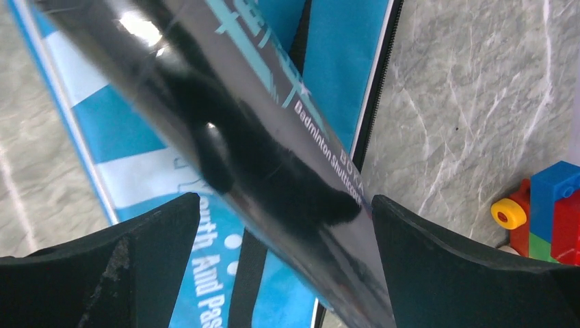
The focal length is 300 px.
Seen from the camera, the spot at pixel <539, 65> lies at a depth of 24.1 centimeters.
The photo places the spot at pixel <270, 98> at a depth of 12.1 centimeters.
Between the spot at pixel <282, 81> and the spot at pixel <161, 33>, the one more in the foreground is the spot at pixel <161, 33>.
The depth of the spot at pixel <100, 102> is 14.5 centimeters.
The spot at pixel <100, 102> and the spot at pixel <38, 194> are 7.3 centimeters apart.
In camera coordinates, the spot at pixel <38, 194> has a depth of 16.8 centimeters.
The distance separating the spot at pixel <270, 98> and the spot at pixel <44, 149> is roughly 13.5 centimeters.
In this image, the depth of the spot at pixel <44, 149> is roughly 16.1 centimeters.
